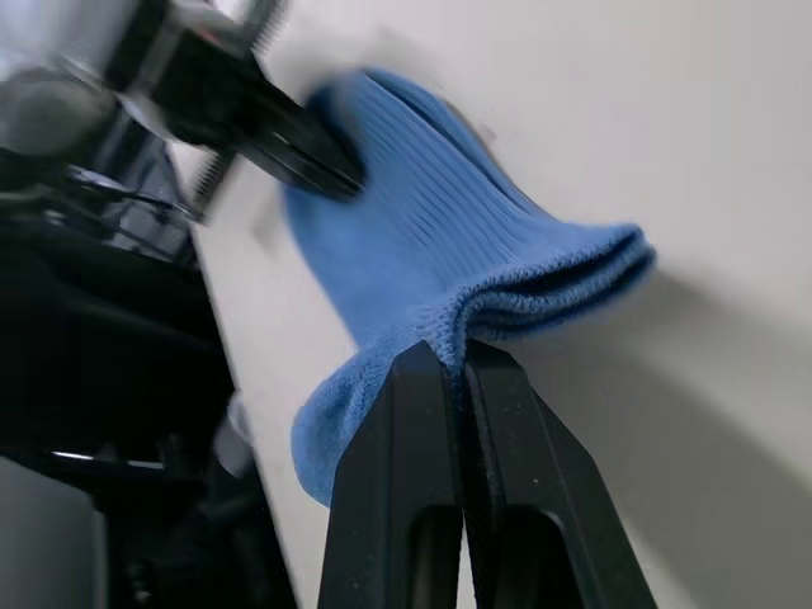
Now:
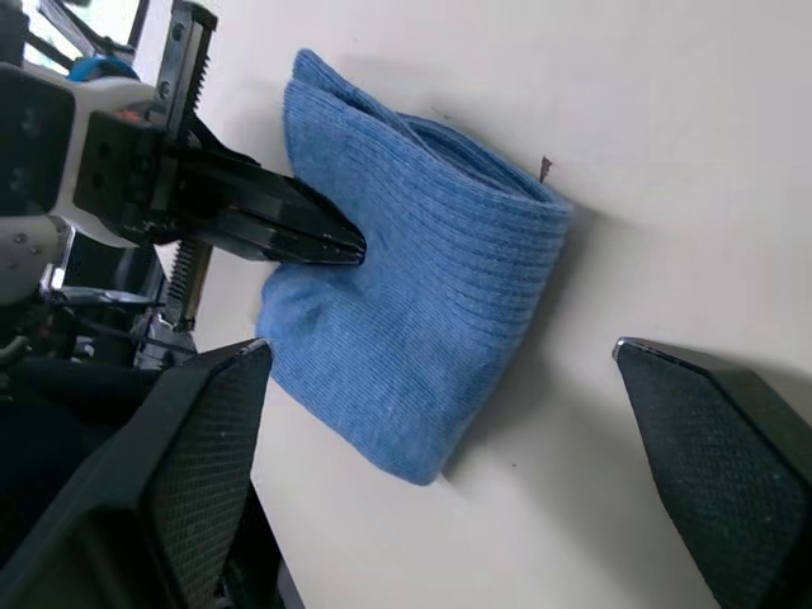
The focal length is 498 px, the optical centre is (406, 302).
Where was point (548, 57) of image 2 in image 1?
[527, 59]
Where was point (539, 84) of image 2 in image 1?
[516, 77]
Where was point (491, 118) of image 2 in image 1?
[476, 93]
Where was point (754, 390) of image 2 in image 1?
on the gripper
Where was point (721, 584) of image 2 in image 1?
on the gripper
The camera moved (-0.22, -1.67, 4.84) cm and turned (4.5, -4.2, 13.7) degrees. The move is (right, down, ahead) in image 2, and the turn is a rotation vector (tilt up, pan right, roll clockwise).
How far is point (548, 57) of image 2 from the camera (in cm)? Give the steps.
In image 1: (527, 59)
Lens distortion: small
Without the rotation = (527, 59) rotated by (-4.5, 4.2, -13.7) degrees = (505, 77)
Shift in x = 505 − 548 = -43 px
Pixels from centre = 505 − 406 = 99 px
Depth = (focal length × move right − pixels from centre × move ahead) / shift = (498 × (-0.22) − 99 × 4.84) / (-43) = (-109.56 − 479.16) / (-43) = -588.72 / (-43) = 13.7 cm
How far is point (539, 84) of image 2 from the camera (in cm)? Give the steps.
In image 1: (516, 77)
Lens distortion: small
Without the rotation = (516, 77) rotated by (-4.5, 4.2, -13.7) degrees = (499, 96)
Shift in x = 499 − 539 = -40 px
Pixels from centre = 499 − 406 = 93 px
Depth = (focal length × move right − pixels from centre × move ahead) / shift = (498 × (-0.22) − 93 × 4.84) / (-40) = (-109.56 − 450.12) / (-40) = -559.68 / (-40) = 14.0 cm
